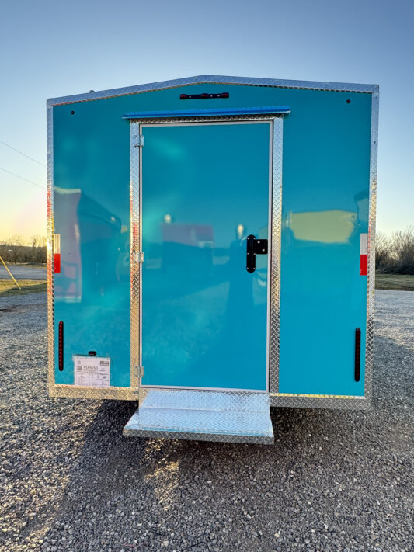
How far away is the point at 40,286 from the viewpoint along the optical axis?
15.9 m

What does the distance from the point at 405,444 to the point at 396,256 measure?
31.6 meters

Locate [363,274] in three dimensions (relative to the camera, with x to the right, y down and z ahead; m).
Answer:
(1.18, -0.02, 2.42)

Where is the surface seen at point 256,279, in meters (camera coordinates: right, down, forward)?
(0.39, 0.02, 2.51)

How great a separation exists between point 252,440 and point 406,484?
1.19m

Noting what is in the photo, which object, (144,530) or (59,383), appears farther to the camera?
(59,383)

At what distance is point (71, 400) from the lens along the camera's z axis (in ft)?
12.1

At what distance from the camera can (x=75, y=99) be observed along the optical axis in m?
2.54

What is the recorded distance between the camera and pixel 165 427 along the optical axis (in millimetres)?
2298

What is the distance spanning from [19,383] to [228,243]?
342 cm

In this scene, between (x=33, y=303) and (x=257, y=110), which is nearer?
(x=257, y=110)

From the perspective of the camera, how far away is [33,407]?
3458mm

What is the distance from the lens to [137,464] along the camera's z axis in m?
2.54

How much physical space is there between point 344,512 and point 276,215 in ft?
6.63

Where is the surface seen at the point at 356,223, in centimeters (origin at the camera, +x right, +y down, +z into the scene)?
(112, -39, 238)

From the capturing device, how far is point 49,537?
186 cm

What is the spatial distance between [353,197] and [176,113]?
150cm

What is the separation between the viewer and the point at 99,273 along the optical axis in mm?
2610

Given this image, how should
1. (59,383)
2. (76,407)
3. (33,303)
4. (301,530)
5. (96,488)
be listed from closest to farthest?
(301,530), (96,488), (59,383), (76,407), (33,303)

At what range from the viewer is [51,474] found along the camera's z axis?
7.89 ft

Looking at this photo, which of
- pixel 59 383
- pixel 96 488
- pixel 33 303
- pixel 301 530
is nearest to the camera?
pixel 301 530

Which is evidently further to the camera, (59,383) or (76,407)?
(76,407)

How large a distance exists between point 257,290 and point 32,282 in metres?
17.6
